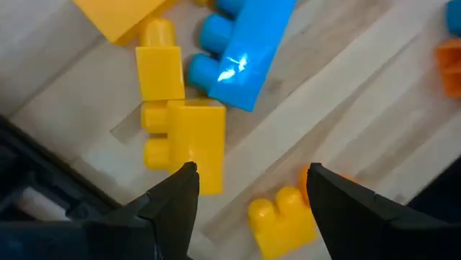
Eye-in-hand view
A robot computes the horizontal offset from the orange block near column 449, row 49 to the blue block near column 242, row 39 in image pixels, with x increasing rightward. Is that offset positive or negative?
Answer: negative
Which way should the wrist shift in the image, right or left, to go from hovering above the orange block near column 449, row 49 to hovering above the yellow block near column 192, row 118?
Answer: left
